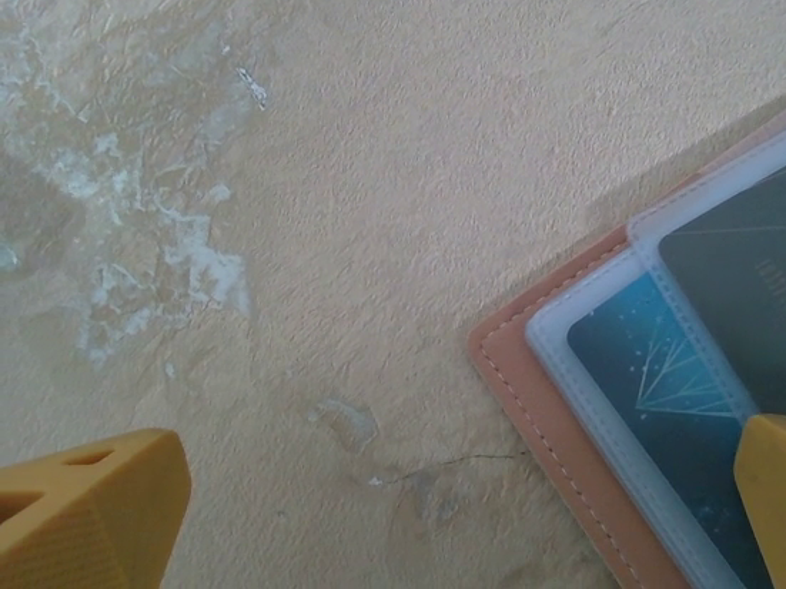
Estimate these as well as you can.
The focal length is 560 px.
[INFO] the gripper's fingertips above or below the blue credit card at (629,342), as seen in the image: below
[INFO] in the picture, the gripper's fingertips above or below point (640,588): above
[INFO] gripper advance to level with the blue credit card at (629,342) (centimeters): 1.5
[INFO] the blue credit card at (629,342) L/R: right
